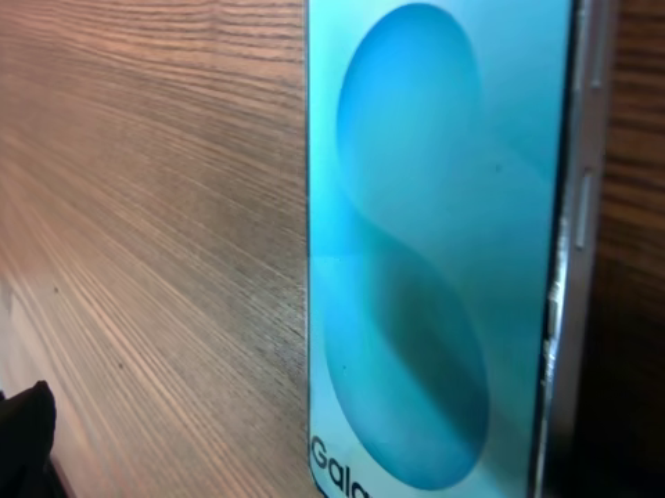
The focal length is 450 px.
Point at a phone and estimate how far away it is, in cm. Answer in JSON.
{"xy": [460, 83], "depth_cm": 7.7}
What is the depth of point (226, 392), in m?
0.17
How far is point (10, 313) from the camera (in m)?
0.45
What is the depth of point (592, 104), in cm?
7.0
